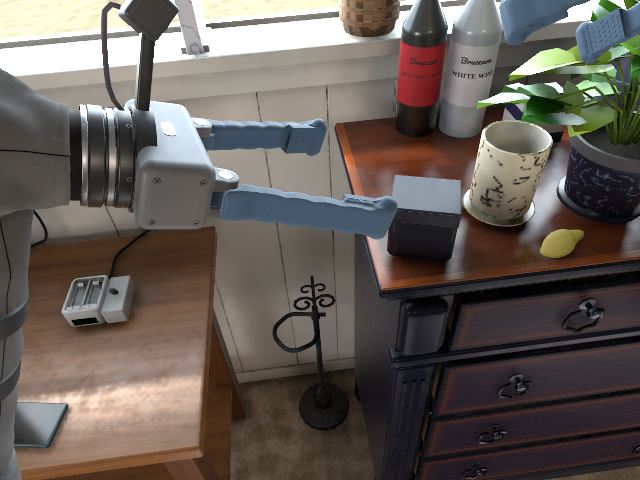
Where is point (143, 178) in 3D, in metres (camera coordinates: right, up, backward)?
(-0.101, 0.035, -0.267)

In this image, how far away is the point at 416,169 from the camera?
762 millimetres

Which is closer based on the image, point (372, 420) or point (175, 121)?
point (175, 121)

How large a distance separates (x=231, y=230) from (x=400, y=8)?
62.2 cm

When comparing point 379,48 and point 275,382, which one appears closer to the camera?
point 379,48

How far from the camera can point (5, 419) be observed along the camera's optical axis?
0.313 m

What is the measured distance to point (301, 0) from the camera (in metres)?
5.167

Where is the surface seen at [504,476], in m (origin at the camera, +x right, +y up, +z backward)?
(0.462, -0.592, -1.165)

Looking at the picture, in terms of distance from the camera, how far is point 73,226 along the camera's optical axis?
3.578 ft

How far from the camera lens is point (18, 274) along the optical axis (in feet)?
0.928

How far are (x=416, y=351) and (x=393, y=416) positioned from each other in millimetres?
235

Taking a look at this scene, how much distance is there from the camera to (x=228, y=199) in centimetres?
29.0

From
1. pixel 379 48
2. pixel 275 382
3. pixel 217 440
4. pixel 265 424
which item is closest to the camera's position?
pixel 379 48

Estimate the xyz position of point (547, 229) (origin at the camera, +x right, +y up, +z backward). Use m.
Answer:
(0.316, 0.015, -0.645)

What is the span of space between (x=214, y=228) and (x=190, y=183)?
32.23 inches

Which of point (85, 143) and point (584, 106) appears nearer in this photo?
point (85, 143)

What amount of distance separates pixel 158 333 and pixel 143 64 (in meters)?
0.683

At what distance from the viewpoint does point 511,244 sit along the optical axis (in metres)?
0.628

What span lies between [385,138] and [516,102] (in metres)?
0.303

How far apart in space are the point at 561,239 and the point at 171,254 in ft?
2.503

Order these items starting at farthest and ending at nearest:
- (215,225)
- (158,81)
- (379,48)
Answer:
(215,225), (158,81), (379,48)

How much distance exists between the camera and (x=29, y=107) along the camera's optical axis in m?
0.259

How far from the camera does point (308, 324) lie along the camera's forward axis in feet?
4.783
